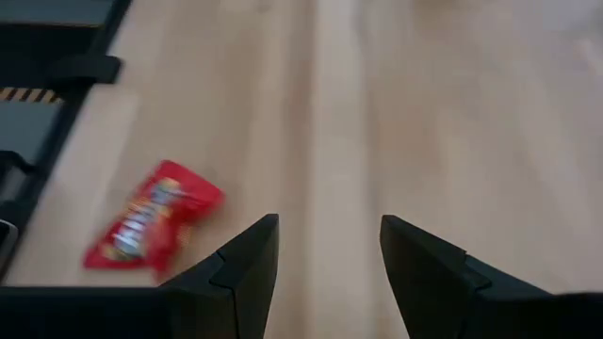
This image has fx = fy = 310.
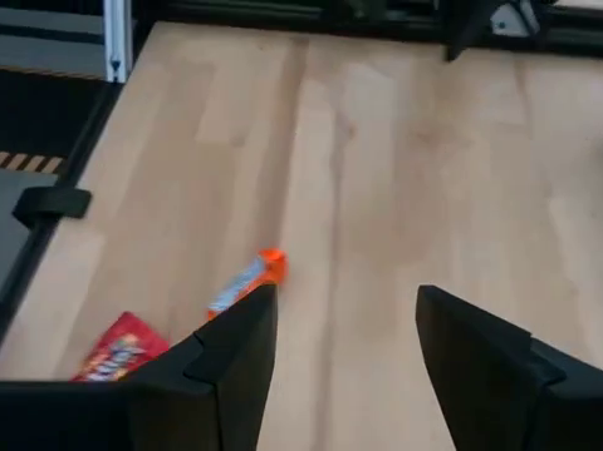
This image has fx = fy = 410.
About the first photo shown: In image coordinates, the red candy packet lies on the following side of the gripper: left.
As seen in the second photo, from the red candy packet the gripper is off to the right.
